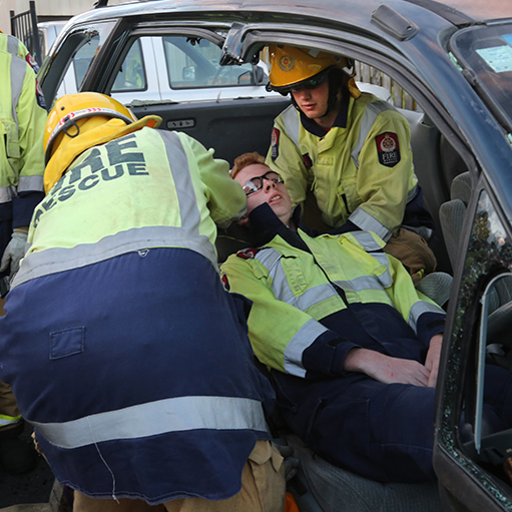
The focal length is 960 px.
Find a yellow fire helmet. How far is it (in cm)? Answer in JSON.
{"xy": [84, 129], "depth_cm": 271.1}
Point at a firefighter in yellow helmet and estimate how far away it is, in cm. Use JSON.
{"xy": [135, 322], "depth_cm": 224.4}
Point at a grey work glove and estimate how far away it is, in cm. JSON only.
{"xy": [14, 250], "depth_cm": 327.5}
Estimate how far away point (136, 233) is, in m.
2.318
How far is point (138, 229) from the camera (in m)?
2.321
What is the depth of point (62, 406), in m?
2.266
